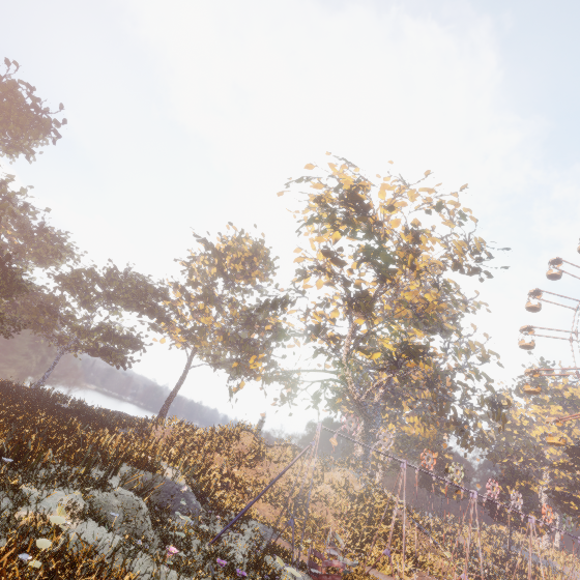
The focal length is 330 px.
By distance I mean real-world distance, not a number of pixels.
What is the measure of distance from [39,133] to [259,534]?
143 feet

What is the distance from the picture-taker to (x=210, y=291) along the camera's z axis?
4428cm

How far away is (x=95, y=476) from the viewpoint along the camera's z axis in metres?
11.8

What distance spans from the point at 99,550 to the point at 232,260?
46.5m

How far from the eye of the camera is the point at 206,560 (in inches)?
434

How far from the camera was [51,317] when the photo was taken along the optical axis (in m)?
38.8

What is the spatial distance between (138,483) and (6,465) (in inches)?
219

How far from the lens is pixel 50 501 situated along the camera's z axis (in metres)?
8.85

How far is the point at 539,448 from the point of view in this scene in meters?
68.1

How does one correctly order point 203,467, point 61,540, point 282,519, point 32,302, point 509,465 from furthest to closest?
point 509,465, point 32,302, point 203,467, point 282,519, point 61,540

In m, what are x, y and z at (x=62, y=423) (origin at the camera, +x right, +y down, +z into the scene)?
(-13.05, 7.67, 18.83)

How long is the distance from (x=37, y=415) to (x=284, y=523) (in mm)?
16926

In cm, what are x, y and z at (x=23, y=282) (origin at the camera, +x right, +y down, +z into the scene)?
(-2041, -55, 2551)

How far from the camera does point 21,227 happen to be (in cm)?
3868

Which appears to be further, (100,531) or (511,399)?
(511,399)

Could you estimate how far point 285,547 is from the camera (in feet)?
57.2

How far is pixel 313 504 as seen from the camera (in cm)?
2334

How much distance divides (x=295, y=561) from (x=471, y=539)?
5186 cm

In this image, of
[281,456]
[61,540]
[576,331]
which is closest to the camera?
[61,540]

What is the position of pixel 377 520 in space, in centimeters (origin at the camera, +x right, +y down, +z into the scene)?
(638, 1679, 2350)

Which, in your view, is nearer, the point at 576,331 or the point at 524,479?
the point at 576,331

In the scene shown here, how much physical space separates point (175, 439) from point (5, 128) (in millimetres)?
34965

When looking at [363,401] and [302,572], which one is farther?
[363,401]
